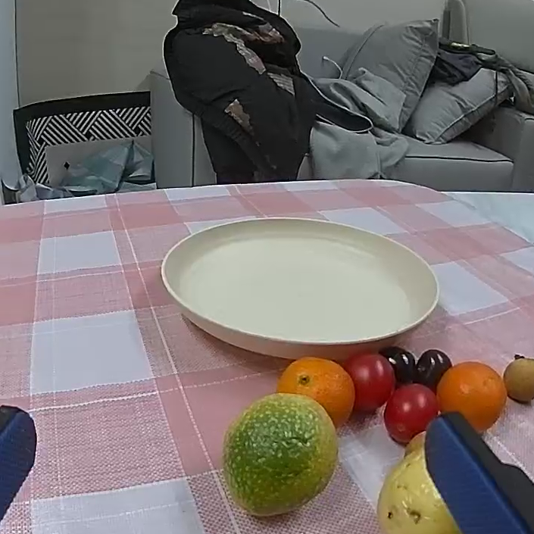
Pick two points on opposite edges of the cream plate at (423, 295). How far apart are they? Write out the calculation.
Real size ≈ 19.5 cm
Edge pixels: (165, 288), (438, 288)
Apparent size = 438 - 165 = 273 px
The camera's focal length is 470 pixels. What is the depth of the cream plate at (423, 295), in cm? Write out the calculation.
Depth = focal length * real size / apparent size = 470 * 19.5 / 273 = 33.6 cm
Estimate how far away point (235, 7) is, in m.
1.116
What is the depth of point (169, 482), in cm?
20.1
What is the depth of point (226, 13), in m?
1.091
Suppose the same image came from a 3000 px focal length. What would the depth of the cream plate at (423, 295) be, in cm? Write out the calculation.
Depth = focal length * real size / apparent size = 3000 * 19.5 / 273 = 214.3 cm
